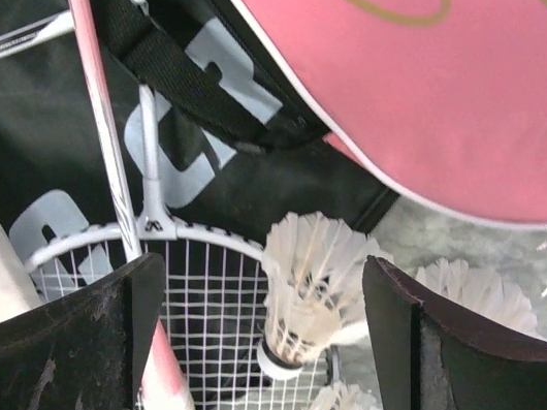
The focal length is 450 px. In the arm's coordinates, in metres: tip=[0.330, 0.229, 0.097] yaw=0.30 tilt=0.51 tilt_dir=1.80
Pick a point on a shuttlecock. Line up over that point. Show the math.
Shuttlecock: at (316, 252)
Going straight down, the gripper lands at: (264, 191)
Offset right in the image ≈ 0.023 m
Offset up in the image ≈ -0.018 m
Image right, in the arm's axes = (cos(yaw), sin(yaw)) = (cos(0.30), sin(0.30)) = (0.955, 0.296)
Image up, in the arm's axes = (-sin(yaw), cos(yaw)) = (-0.296, 0.955)
Move = offset right × image right + offset up × image up = 0.023 × (0.955, 0.296) + (-0.018) × (-0.296, 0.955) = (0.027, -0.010) m
Goal = tip + move = (0.330, 0.229) + (0.027, -0.010) = (0.357, 0.219) m
Length of the move = √(0.027² + (-0.010)²) = 0.029 m
Lined up before moving (within 0.02 m)? 0.029 ≥ 0.02, so no
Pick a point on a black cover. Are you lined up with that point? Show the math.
Black cover: at (6, 117)
Going straight down, the gripper lands at: (264, 191)
Offset right in the image ≈ -0.117 m
Offset up in the image ≈ 0.038 m
Image right, in the arm's axes = (cos(yaw), sin(yaw)) = (cos(0.30), sin(0.30)) = (0.955, 0.296)
Image up, in the arm's axes = (-sin(yaw), cos(yaw)) = (-0.296, 0.955)
Move = offset right × image right + offset up × image up = -0.117 × (0.955, 0.296) + 0.038 × (-0.296, 0.955) = (-0.123, 0.002) m
Goal = tip + move = (0.330, 0.229) + (-0.123, 0.002) = (0.207, 0.231) m
Length of the move = √((-0.123)² + 0.002²) = 0.123 m
Lined up (within 0.02 m)? 0.123 ≥ 0.02, so no
